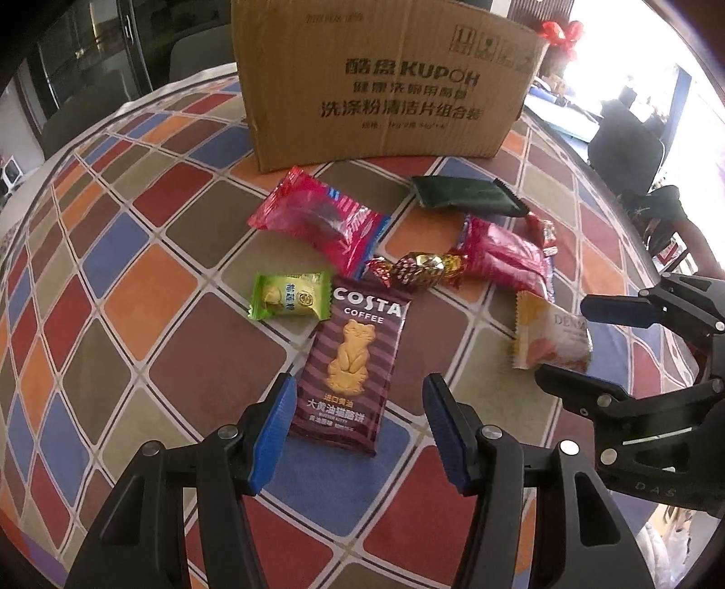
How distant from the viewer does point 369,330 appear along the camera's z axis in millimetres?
140

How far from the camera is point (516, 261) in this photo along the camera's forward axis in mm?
155

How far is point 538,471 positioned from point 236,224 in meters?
0.210

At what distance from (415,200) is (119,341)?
0.234 metres

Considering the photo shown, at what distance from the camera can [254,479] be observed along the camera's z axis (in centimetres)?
6.2

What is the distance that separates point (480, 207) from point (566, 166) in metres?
0.236

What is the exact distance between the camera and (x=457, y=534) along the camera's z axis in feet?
0.335

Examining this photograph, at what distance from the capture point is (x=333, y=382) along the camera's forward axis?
0.127 meters

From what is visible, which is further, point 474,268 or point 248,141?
point 248,141

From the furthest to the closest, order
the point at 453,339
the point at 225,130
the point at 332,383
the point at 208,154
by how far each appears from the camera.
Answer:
the point at 225,130
the point at 208,154
the point at 453,339
the point at 332,383

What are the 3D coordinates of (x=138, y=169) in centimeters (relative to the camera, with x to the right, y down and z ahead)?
(-24.6, -15.5, 20.8)

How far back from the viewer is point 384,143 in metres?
0.197

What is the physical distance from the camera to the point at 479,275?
157mm

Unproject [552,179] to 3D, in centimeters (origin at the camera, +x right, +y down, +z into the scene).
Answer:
(22.0, -14.8, 23.7)

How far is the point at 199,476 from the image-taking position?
54mm

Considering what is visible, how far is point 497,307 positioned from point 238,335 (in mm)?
155

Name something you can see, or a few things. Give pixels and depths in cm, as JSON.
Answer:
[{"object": "green sweet", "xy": [289, 293], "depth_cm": 13.9}, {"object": "brown Costa biscuit packet", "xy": [355, 362], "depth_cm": 13.2}, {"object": "cardboard box", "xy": [381, 81], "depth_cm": 14.2}, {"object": "foil candy", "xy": [416, 267], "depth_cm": 14.7}, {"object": "pink wrapper", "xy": [317, 223], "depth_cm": 14.6}]

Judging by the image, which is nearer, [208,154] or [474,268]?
[474,268]
